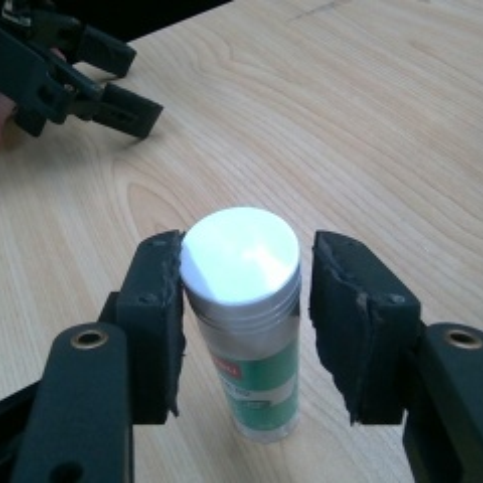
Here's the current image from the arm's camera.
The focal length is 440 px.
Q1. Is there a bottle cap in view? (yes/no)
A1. yes

